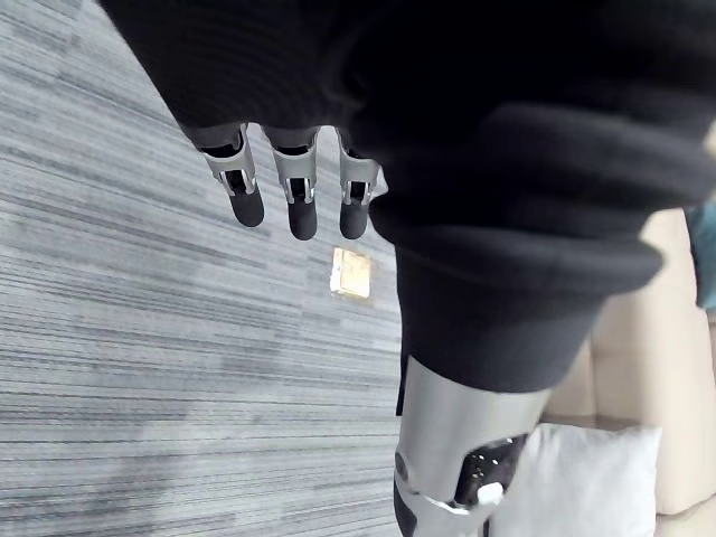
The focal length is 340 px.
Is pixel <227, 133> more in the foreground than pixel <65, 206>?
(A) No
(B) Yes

(B) Yes

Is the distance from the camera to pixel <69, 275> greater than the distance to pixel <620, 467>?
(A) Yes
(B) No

(B) No

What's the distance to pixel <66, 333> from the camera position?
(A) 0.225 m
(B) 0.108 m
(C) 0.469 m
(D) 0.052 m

(C) 0.469 m

